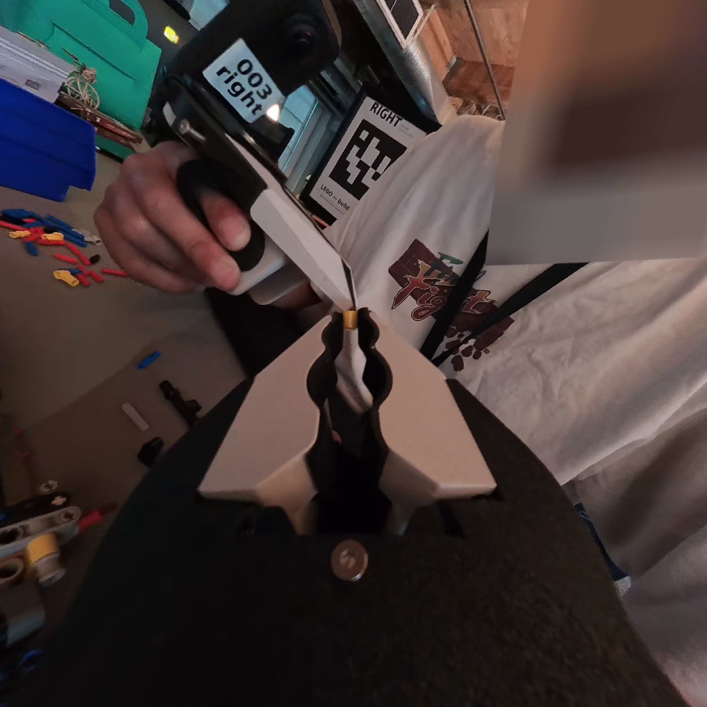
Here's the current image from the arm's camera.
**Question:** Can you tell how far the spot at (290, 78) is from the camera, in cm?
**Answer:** 18.1 centimeters

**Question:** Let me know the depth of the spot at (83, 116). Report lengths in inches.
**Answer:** 29.2 inches

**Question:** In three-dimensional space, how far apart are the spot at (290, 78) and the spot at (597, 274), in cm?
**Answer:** 26.5 centimeters

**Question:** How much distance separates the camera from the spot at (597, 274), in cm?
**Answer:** 24.1 centimeters

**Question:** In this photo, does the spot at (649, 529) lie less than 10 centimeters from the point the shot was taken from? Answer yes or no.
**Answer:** No

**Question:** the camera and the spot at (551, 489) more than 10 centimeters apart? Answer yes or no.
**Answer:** No

